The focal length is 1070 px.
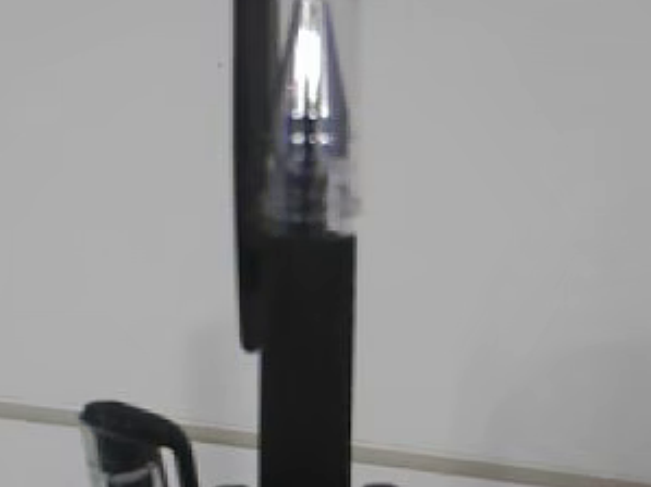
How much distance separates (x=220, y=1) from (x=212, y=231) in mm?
165

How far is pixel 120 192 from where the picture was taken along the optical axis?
391mm

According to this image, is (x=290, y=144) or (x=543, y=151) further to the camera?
(x=543, y=151)

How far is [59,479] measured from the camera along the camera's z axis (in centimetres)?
29.1

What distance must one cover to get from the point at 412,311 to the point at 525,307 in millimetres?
36

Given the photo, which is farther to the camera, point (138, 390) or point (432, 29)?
point (432, 29)

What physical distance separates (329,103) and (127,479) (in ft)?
0.200

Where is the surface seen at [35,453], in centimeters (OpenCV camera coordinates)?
(-8.2, 5.9, 29.8)

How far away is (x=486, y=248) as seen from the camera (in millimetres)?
364

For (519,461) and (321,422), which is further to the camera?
(519,461)

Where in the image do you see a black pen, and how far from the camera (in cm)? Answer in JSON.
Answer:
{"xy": [310, 248], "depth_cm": 10.6}

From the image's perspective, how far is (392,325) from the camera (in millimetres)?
337

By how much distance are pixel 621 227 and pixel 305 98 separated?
0.287 metres

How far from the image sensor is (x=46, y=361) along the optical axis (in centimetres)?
32.7

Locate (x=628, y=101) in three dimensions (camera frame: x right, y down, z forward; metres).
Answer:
(0.121, -0.057, 0.432)

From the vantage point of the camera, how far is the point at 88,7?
0.497m

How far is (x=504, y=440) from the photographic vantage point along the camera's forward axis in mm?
301

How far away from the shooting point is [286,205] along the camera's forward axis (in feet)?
0.348
